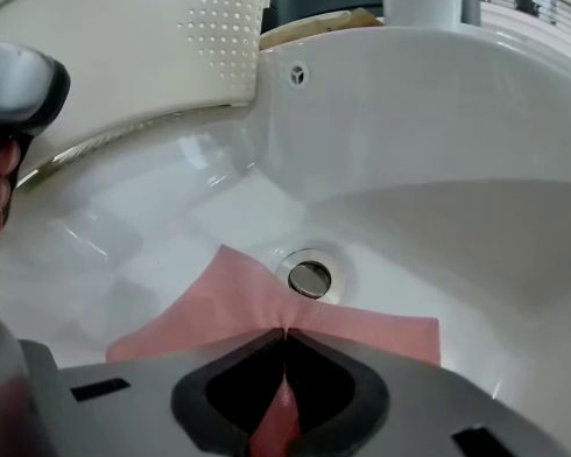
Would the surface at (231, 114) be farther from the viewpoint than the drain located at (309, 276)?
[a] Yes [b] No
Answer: a
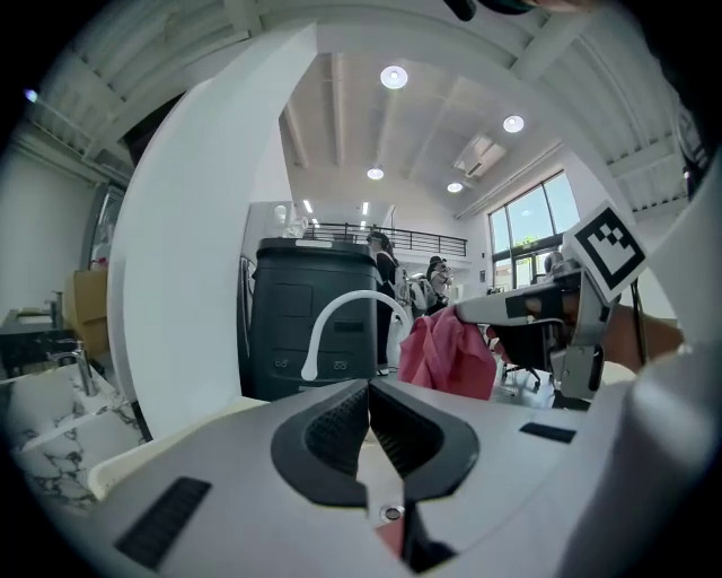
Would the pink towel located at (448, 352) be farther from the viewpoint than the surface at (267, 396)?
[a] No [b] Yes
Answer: a
